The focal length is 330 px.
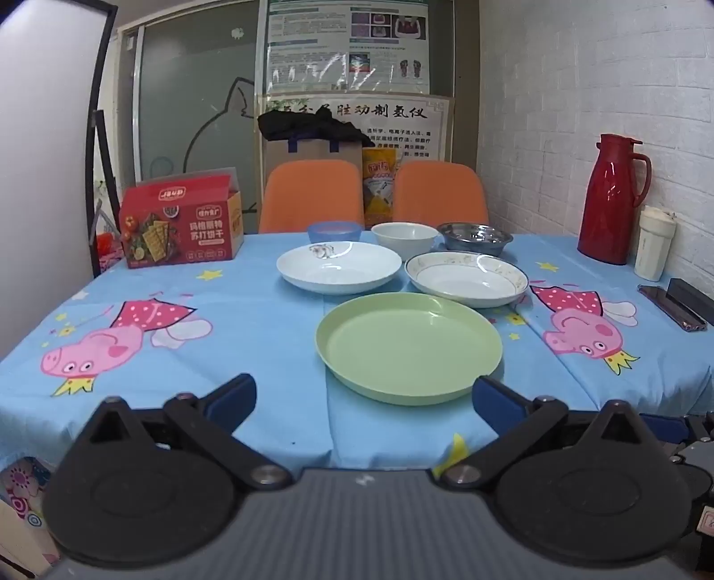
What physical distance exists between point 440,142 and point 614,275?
3.921 ft

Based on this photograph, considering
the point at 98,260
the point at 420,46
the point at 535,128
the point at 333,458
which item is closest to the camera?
the point at 333,458

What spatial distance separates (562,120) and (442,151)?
2.488ft

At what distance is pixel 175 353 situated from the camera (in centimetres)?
29.5

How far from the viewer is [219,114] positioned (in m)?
1.35

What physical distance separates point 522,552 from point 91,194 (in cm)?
95.7

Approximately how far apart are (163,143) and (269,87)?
2.116ft

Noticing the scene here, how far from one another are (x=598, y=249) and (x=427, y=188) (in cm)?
67.5

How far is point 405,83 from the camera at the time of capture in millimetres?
1340

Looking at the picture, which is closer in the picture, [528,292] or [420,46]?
[528,292]

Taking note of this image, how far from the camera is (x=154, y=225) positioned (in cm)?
49.8

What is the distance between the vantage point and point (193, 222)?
514mm

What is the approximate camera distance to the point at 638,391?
241 millimetres

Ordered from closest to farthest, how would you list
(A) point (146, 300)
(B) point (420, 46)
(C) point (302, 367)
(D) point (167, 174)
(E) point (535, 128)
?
1. (C) point (302, 367)
2. (A) point (146, 300)
3. (E) point (535, 128)
4. (B) point (420, 46)
5. (D) point (167, 174)

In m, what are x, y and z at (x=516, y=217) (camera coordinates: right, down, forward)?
(0.579, -0.310, 1.193)

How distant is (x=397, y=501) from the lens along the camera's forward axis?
0.170 feet

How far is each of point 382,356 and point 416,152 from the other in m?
1.43

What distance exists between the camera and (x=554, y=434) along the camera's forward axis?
0.08 m

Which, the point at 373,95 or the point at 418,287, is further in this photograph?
the point at 373,95

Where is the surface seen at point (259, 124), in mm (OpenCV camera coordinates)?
(-477, -754, 1258)

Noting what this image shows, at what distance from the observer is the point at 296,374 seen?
0.28 m

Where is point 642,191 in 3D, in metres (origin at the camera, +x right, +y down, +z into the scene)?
(0.587, -0.225, 0.504)

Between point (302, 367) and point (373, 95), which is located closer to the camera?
point (302, 367)
